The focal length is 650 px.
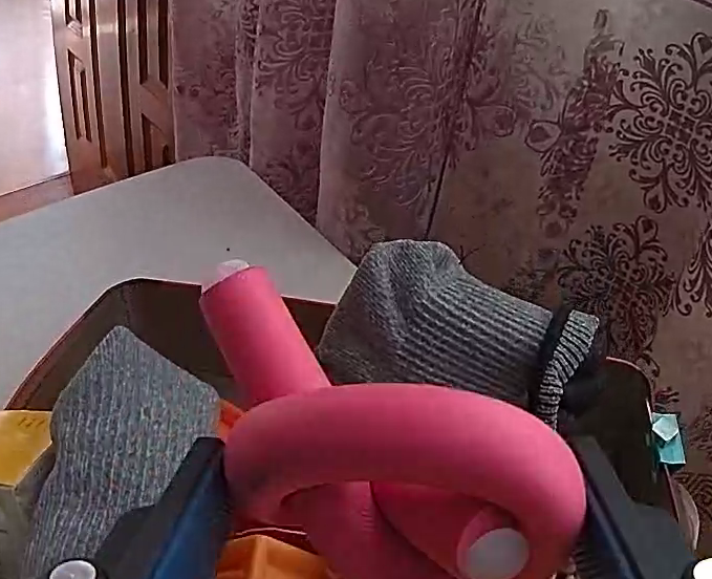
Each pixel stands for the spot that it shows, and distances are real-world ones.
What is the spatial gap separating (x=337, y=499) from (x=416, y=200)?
0.955ft

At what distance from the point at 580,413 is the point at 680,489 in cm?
4.8

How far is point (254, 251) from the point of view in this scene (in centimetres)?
40.2

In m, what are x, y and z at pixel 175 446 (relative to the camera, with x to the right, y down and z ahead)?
(-0.049, 0.042, 0.166)

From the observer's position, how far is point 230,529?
0.108m

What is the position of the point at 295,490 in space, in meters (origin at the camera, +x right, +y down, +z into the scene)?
(-0.010, 0.033, 0.103)

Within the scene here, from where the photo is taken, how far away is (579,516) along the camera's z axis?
0.092 metres

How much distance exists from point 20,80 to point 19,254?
90.33 inches

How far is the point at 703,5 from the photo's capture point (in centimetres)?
36.9

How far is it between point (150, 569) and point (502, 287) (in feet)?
1.177

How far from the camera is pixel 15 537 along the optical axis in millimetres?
162

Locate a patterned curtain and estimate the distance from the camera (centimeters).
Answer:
(700, 173), 42.7 centimeters

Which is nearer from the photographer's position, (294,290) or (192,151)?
(294,290)

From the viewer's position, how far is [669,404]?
38.8cm

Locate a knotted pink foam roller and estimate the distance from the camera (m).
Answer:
(407, 477), 0.092 m

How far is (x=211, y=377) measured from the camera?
0.306 meters

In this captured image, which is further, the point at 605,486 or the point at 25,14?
the point at 25,14

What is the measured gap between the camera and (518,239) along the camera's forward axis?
15.40 inches
